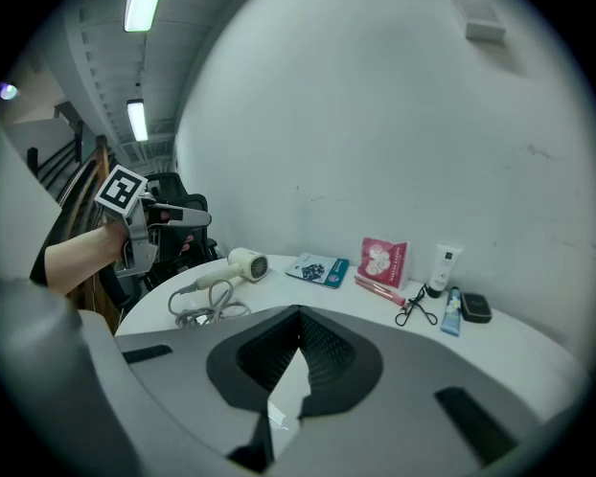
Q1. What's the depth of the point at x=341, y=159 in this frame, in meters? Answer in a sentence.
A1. Looking through the camera, the point at x=341, y=159 is about 0.31 m away.

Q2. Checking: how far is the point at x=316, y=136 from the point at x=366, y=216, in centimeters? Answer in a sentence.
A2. The 3D distance between the point at x=316, y=136 and the point at x=366, y=216 comes to 24 cm.

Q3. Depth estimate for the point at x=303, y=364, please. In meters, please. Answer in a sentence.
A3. The z-distance from the camera to the point at x=303, y=364 is 0.17 m.

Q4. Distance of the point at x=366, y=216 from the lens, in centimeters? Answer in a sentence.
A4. The z-distance from the camera to the point at x=366, y=216 is 32 cm.

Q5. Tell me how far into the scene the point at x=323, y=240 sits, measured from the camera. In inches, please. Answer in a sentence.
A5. Relative to the camera, the point at x=323, y=240 sits at a depth of 17 in.

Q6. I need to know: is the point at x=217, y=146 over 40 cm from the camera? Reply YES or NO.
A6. YES.

